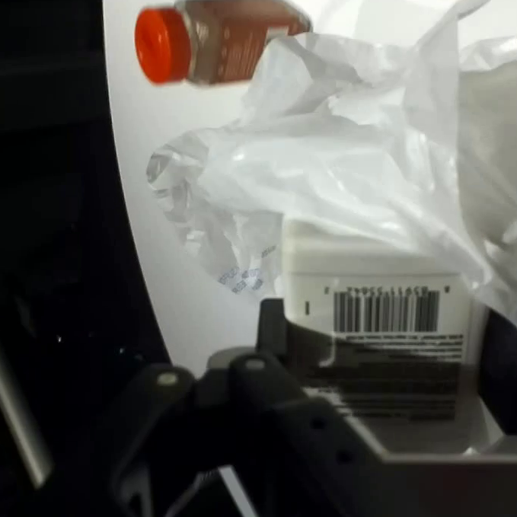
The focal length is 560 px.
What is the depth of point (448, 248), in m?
0.14
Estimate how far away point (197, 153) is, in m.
0.16
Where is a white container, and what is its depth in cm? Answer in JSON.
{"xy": [385, 349], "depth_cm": 14.7}
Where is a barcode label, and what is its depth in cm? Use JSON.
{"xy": [372, 310], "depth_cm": 14.4}
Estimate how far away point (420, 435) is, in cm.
15.4
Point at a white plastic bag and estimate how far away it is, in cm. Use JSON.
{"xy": [406, 178], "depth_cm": 13.6}
